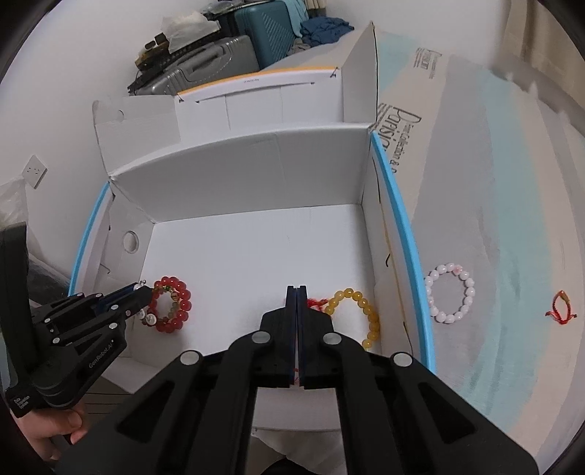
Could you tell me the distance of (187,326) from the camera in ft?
0.774

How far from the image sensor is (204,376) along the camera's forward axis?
0.210 feet

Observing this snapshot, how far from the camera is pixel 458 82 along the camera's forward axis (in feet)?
1.515

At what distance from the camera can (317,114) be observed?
1.246 feet

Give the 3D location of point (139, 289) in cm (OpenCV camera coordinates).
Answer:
(-14.5, 4.7, 16.6)

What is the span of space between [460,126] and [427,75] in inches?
12.36

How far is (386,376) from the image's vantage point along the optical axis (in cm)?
6.5

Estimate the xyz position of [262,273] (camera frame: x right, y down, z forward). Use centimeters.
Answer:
(-4.2, 4.1, 25.8)

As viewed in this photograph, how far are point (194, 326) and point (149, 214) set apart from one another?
7.50 inches

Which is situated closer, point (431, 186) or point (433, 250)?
point (433, 250)

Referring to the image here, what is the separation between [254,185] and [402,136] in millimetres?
289

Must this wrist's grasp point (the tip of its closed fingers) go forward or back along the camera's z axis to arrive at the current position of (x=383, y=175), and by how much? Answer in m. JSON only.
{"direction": "forward", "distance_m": 0.037}

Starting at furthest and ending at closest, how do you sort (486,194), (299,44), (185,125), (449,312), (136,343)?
(299,44) → (185,125) → (486,194) → (136,343) → (449,312)

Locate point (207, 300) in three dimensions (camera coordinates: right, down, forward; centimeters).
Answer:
(-10.9, 7.5, 24.9)

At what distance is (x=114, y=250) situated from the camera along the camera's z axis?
0.755ft

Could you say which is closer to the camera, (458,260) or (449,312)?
(449,312)

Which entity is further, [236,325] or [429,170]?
[429,170]

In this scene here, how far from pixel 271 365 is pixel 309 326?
0.090ft

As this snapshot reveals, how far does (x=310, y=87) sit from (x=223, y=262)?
34.2 cm

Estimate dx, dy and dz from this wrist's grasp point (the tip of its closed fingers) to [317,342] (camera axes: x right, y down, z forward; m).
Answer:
(0.006, 0.005, -0.047)

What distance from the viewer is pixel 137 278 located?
26.9 cm

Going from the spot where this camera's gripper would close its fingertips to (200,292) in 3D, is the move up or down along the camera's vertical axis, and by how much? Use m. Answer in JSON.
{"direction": "down", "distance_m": 0.030}

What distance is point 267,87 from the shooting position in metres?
0.354

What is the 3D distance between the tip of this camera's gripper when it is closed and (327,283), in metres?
0.118

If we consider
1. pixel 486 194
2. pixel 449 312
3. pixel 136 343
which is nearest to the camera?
pixel 449 312

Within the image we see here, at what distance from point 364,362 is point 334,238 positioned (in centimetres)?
20.6

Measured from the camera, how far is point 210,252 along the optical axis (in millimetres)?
280
